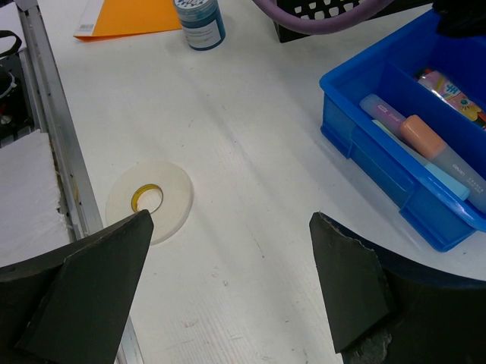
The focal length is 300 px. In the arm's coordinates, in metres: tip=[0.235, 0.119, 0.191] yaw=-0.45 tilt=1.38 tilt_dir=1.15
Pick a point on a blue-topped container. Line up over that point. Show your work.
Blue-topped container: pixel (383, 70)
Spot straight below the gripper: (264, 283)
Gap right in the image ≈ 0.146 m
Gap up in the image ≈ 0.214 m
Image right, in the arm's axes = (cos(yaw), sin(yaw)) = (cos(-0.45), sin(-0.45)) = (0.900, -0.435)
Image up, in the arm's axes = (-sin(yaw), cos(yaw)) = (0.435, 0.900)
Move = gap right * image right + gap up * image up = 0.146 * (0.900, -0.435) + 0.214 * (0.435, 0.900) = (0.224, 0.129) m
Target = tip + move = (0.235, 0.119) + (0.224, 0.129) = (0.459, 0.248) m
Distance to move = sqrt(0.224^2 + 0.129^2) = 0.258 m
Already lined up (within 0.02 m)? 0.258 >= 0.02, so no
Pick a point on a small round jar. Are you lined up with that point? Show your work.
Small round jar: pixel (200, 15)
Spot straight below the gripper: (264, 283)
Gap right in the image ≈ -0.076 m
Gap up in the image ≈ 0.361 m
Image right, in the arm's axes = (cos(yaw), sin(yaw)) = (cos(-0.45), sin(-0.45)) = (0.900, -0.435)
Image up, in the arm's axes = (-sin(yaw), cos(yaw)) = (0.435, 0.900)
Move = gap right * image right + gap up * image up = -0.076 * (0.900, -0.435) + 0.361 * (0.435, 0.900) = (0.089, 0.358) m
Target = tip + move = (0.235, 0.119) + (0.089, 0.358) = (0.324, 0.477) m
Distance to move = sqrt(0.089^2 + 0.358^2) = 0.369 m
Lined up (within 0.02 m)? 0.369 >= 0.02, so no
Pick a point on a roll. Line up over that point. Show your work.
Roll: pixel (164, 177)
Spot straight below the gripper: (264, 283)
Gap right in the image ≈ -0.121 m
Gap up in the image ≈ 0.129 m
Image right, in the arm's axes = (cos(yaw), sin(yaw)) = (cos(-0.45), sin(-0.45)) = (0.900, -0.435)
Image up, in the arm's axes = (-sin(yaw), cos(yaw)) = (0.435, 0.900)
Move = gap right * image right + gap up * image up = -0.121 * (0.900, -0.435) + 0.129 * (0.435, 0.900) = (-0.053, 0.169) m
Target = tip + move = (0.235, 0.119) + (-0.053, 0.169) = (0.182, 0.288) m
Distance to move = sqrt((-0.053)^2 + 0.169^2) = 0.177 m
Already lined up (within 0.02 m)? 0.177 >= 0.02, so no
